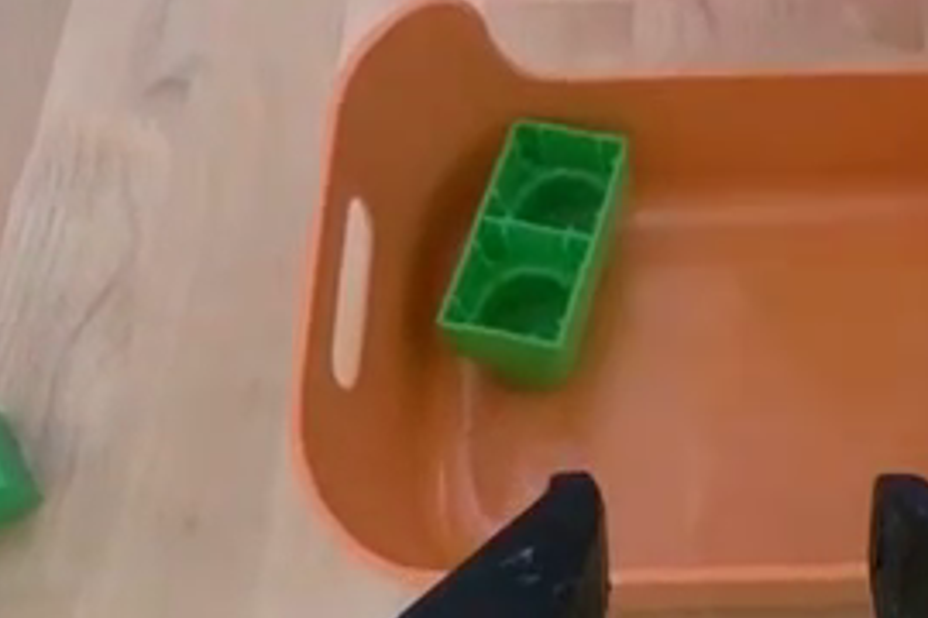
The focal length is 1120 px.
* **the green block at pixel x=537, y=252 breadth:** 3.5 cm
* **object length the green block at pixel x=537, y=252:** 6.7 cm
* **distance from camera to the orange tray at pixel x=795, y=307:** 30.9 cm
